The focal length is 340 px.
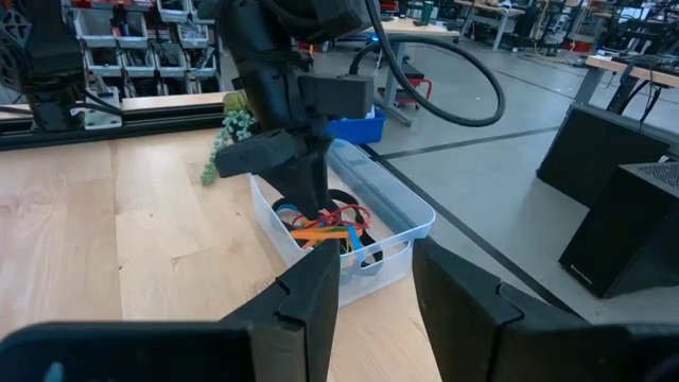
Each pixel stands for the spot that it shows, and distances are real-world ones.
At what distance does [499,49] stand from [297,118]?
22.883ft

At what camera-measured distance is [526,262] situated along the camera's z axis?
5.391 feet

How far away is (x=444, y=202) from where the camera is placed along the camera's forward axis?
2.017 m

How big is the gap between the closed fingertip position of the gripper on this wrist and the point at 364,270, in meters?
0.203

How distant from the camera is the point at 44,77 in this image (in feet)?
1.552

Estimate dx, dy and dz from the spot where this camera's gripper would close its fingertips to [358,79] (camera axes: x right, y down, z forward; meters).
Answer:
(0.003, -0.113, 0.177)

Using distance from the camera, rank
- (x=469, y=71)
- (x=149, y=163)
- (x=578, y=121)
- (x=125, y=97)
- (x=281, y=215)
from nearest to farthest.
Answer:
(x=281, y=215), (x=149, y=163), (x=125, y=97), (x=578, y=121), (x=469, y=71)

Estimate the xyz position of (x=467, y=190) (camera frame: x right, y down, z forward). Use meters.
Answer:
(0.790, -0.015, 2.157)

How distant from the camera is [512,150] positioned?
107.72 inches

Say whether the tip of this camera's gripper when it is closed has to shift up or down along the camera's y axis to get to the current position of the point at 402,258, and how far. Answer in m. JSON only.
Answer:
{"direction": "down", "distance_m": 0.045}

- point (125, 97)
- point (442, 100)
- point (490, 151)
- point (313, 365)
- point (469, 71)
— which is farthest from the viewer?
point (469, 71)

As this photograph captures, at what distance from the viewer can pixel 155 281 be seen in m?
0.331

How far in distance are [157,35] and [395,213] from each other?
207.2cm

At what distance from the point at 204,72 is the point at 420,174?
4.906 ft

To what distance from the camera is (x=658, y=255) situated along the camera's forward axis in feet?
4.563

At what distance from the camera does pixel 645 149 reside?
178.3cm

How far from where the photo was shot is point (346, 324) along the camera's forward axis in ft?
1.031

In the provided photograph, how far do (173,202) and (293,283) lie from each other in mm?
417

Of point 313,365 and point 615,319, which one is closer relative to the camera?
point 313,365

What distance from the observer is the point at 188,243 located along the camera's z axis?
0.380m

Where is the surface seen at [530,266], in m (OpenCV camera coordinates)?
(0.900, 0.352, 1.624)

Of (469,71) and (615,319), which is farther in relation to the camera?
(469,71)

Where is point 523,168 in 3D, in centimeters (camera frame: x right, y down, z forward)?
(132.2, -18.0, 248.6)

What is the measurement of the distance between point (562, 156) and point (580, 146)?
129mm

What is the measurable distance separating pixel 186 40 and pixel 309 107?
6.566 feet

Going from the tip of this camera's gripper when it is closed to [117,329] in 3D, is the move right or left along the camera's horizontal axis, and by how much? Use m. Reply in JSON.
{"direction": "left", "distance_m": 0.034}

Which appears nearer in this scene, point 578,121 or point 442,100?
point 578,121
